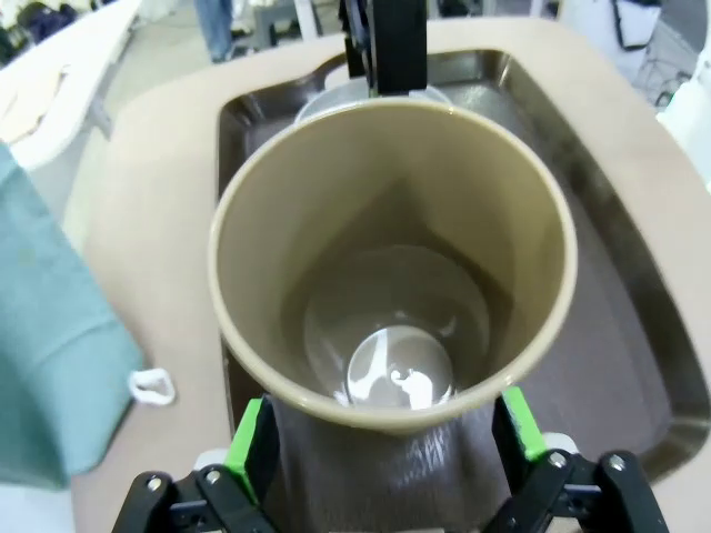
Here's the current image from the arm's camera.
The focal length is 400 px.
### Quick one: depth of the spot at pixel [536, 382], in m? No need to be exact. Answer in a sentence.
The range from the camera to the spot at pixel [536, 382] is 0.22 metres.

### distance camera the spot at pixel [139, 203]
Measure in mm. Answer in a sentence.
Relative to the camera, the spot at pixel [139, 203] sits at a depth of 327 millimetres.

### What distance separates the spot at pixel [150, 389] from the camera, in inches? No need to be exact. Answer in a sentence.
The depth of the spot at pixel [150, 389] is 10 inches.

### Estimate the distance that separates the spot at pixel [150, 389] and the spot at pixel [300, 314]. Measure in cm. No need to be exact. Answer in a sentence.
The direct distance between the spot at pixel [150, 389] and the spot at pixel [300, 314] works out to 17 centimetres.

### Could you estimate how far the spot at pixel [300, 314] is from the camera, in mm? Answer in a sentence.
The estimated depth of the spot at pixel [300, 314] from the camera is 146 millimetres.

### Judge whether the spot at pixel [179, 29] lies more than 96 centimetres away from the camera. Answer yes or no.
yes

